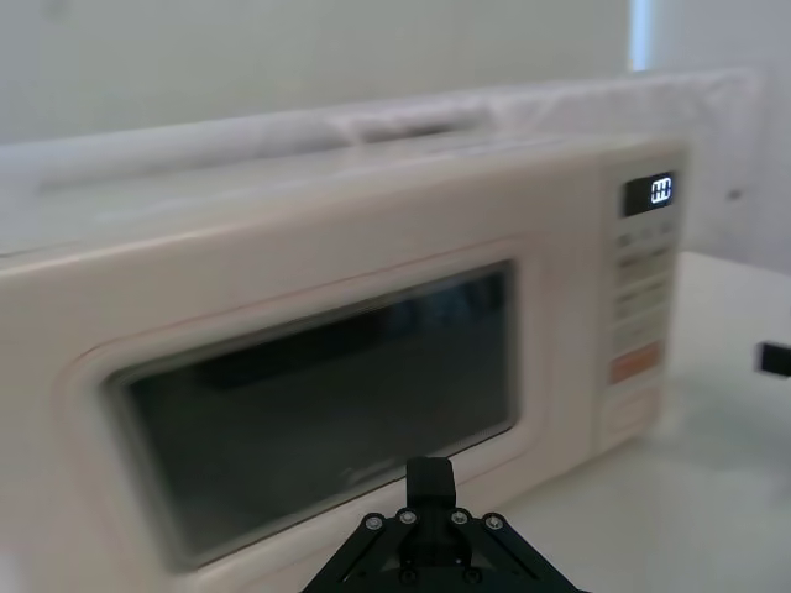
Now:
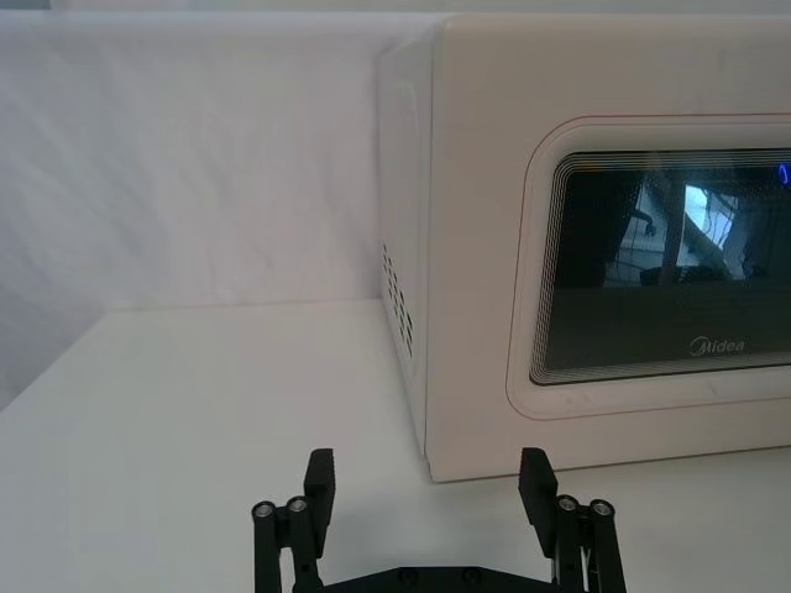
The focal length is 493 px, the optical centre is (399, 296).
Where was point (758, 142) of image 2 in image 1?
[313, 310]
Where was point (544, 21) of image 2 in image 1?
[7, 272]
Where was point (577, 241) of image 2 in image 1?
[167, 438]
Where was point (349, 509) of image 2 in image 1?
out of view
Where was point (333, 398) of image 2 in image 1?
out of view
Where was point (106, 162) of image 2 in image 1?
out of view
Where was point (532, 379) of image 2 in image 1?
[179, 569]
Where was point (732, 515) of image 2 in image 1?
out of view
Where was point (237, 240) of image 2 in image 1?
out of view
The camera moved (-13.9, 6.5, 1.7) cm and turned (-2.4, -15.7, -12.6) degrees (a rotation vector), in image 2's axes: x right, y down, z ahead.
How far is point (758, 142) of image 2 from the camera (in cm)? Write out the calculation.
In image 1: (313, 310)
Lens distortion: small
Without the rotation = (313, 310) rotated by (2.4, 15.7, 12.6) degrees = (449, 285)
Shift in x = 449 - 758 = -309 px
Pixels from centre = 449 - 399 = 50 px
Depth = (focal length × move right - pixels from centre × move ahead) / shift = (493 × (-13.9) - 50 × 1.7) / (-309) = (-6852.7 - 85) / (-309) = -6937.7 / (-309) = 22.5 cm
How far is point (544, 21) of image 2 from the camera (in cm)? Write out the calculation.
In image 1: (7, 272)
Lens distortion: small
Without the rotation = (7, 272) rotated by (2.4, 15.7, 12.6) degrees = (203, 197)
Shift in x = 203 - 544 = -341 px
Pixels from centre = 203 - 399 = -196 px
Depth = (focal length × move right - pixels from centre × move ahead) / shift = (493 × (-13.9) - (-196) × 1.7) / (-341) = (-6852.7 - (-333.2)) / (-341) = -6519.5 / (-341) = 19.1 cm
